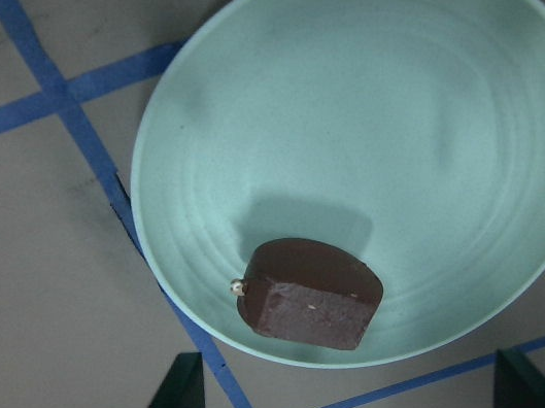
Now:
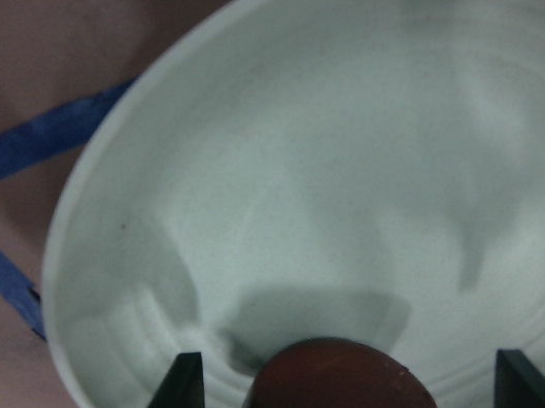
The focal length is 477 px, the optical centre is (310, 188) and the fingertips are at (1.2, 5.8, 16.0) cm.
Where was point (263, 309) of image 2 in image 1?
[265, 209]
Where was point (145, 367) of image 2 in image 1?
[182, 239]
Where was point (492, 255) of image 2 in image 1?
[431, 187]
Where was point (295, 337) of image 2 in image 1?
[286, 235]
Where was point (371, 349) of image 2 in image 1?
[341, 250]
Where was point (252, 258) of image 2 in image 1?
[261, 166]
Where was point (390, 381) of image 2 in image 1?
[350, 264]
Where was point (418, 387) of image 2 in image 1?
[370, 273]
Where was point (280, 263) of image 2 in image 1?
[279, 172]
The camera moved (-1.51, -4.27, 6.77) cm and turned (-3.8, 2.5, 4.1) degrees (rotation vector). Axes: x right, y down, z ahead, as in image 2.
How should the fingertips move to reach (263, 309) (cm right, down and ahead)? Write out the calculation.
Same point in image 1: (265, 209)
Lens distortion: small
With the camera's turn undone = (265, 209) rotated by (3.8, -2.5, -4.1) degrees = (244, 181)
Parallax in y = 181 − 309 = -128 px
Pixels from centre = 181 − 188 = -7 px
Depth = (focal length × move down − pixels from centre × move ahead) / parallax = (477 × (-4.27) − (-7) × 6.77) / (-128) = (-2036.79 − (-47.39)) / (-128) = -1989.4 / (-128) = 15.5 cm
Right of the camera = (x − centre x) × depth / focal length = (263 − 310) × 15.5 / 477 = -1.5 cm
Down from the camera = (y − centre y) × depth / focal length = (309 − 188) × 15.5 / 477 = 3.9 cm
Offset = (right, down, depth) − fingertips = (-1.5, 3.9, 15.5) − (1.2, 5.8, 16.0) = (-2.7, -1.9, -0.5) cm
If I closed now, would that point be between the fingertips? no
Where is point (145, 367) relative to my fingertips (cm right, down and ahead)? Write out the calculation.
Same point in image 1: (182, 239)
Lens distortion: small
With the camera's turn undone = (182, 239) rotated by (3.8, -2.5, -4.1) degrees = (163, 217)
Parallax in y = 217 − 367 = -150 px
Pixels from centre = 217 − 188 = 29 px
Depth = (focal length × move down − pixels from centre × move ahead) / parallax = (477 × (-4.27) − 29 × 6.77) / (-150) = (-2036.79 − 196.33) / (-150) = -2233.12 / (-150) = 14.9 cm
Right of the camera = (x − centre x) × depth / focal length = (145 − 310) × 14.9 / 477 = -5.2 cm
Down from the camera = (y − centre y) × depth / focal length = (367 − 188) × 14.9 / 477 = 5.6 cm
Offset = (right, down, depth) − fingertips = (-5.2, 5.6, 14.9) − (1.2, 5.8, 16.0) = (-6.4, -0.2, -1.1) cm
If I closed now, would that point be between the fingertips? no
